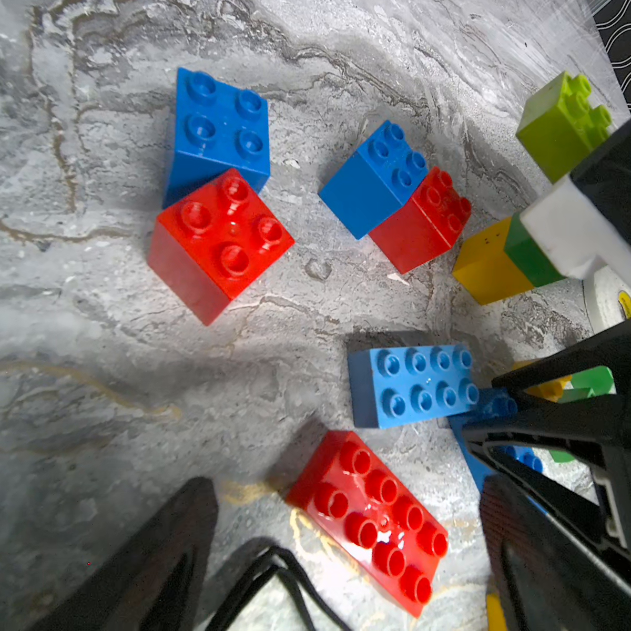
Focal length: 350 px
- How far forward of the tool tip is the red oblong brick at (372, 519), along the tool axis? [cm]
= 2.2
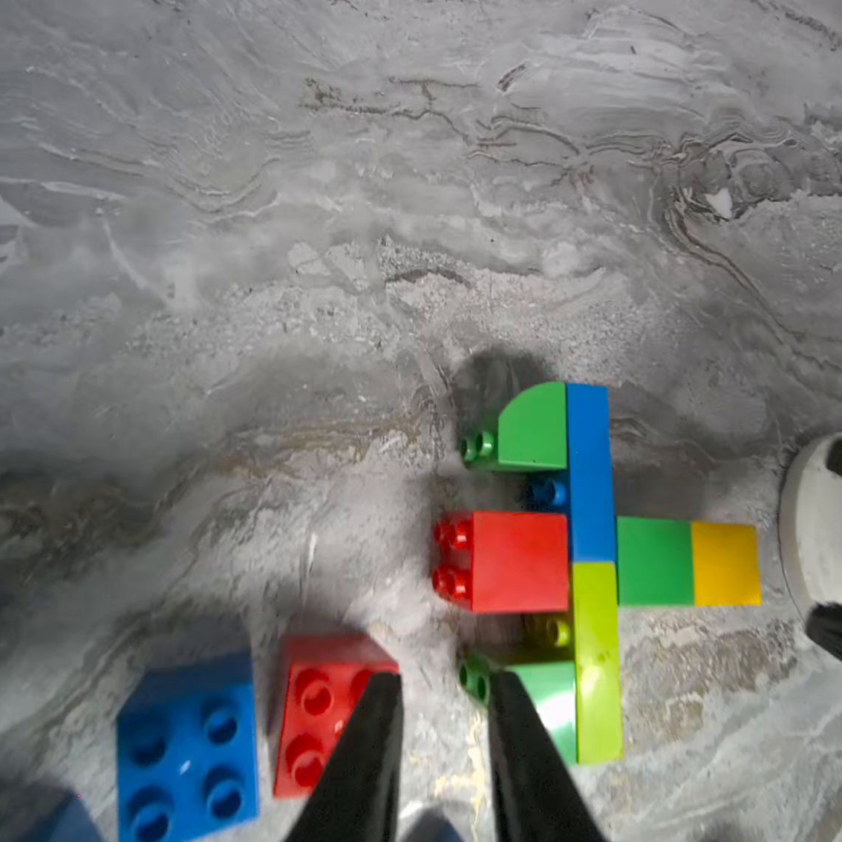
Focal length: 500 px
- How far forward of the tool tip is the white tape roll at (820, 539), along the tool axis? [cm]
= 15.0
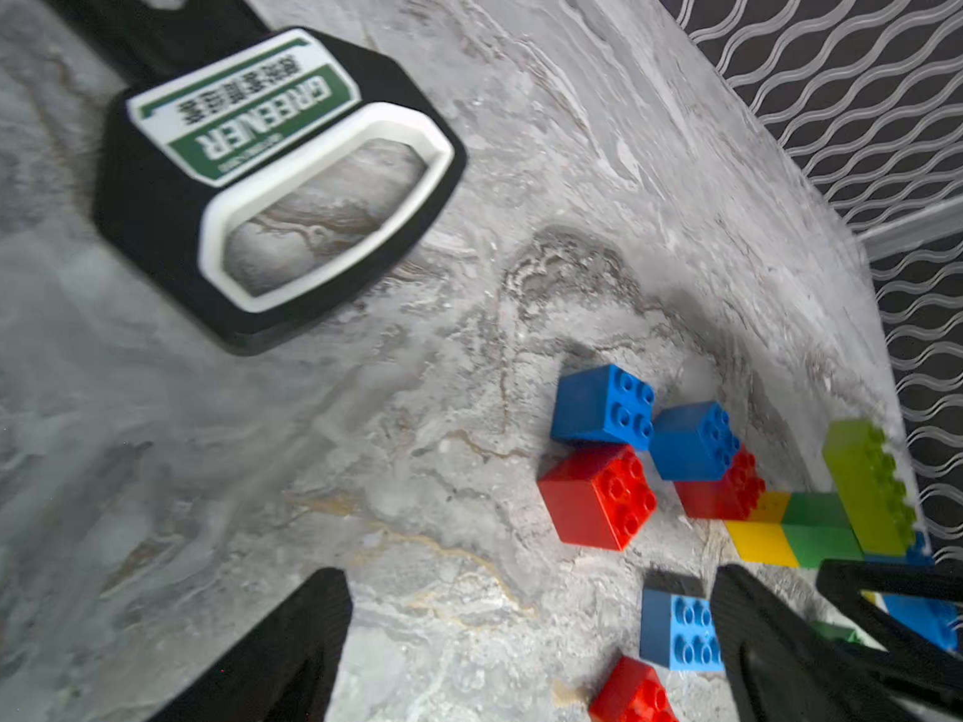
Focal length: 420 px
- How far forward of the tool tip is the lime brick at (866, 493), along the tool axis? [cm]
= 10.7
